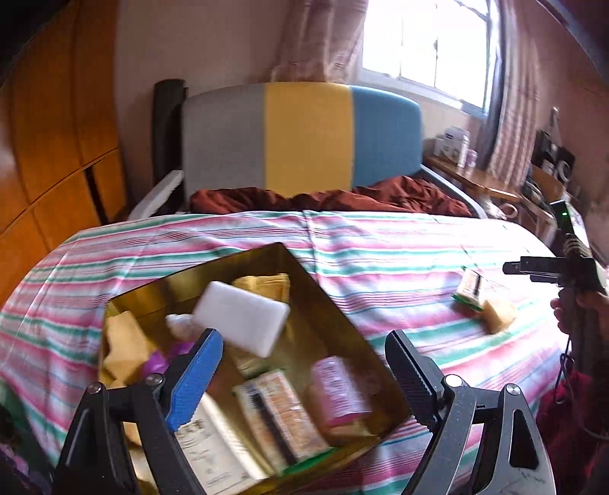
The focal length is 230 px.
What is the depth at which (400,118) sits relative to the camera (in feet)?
2.846

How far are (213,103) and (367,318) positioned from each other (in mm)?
1017

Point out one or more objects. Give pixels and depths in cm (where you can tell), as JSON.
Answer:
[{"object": "gold tin box", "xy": [331, 308], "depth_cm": 25.4}, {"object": "white block", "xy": [241, 318], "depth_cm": 22.5}, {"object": "dark red cloth", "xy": [335, 196], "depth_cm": 53.1}, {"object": "sponge", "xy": [498, 312], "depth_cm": 25.5}, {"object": "white card box", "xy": [213, 453], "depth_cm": 12.2}, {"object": "wooden cabinet", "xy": [49, 125]}]

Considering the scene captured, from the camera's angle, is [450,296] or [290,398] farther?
[450,296]

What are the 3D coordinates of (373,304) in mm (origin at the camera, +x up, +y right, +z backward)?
(-53, 98, -311)

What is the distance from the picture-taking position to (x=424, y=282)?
0.355 metres

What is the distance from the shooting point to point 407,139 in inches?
35.93

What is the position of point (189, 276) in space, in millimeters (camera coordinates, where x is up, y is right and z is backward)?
(-13, -154, -292)

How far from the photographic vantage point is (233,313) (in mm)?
229

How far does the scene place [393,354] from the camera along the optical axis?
10.0cm

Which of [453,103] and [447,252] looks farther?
[453,103]

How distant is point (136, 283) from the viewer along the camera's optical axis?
0.333 m

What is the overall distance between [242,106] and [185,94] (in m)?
0.383

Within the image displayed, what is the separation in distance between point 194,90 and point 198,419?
132.8cm

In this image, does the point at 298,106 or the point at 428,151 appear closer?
the point at 298,106

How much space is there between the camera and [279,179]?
0.954m

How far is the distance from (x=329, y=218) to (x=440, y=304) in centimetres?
28.4

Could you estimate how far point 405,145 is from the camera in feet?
3.033
